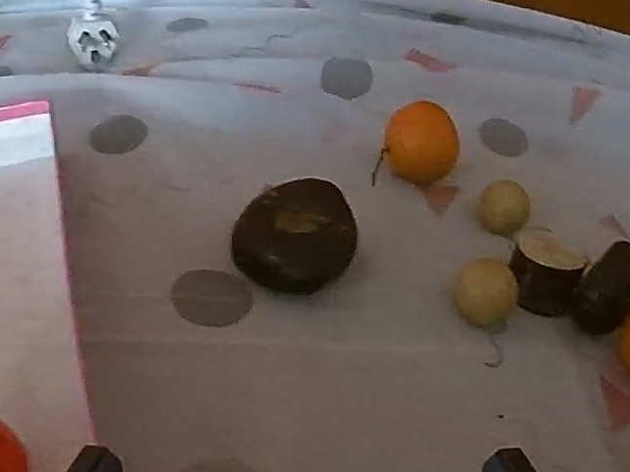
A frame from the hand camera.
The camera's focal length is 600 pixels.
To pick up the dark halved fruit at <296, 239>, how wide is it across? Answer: about 4.8 cm
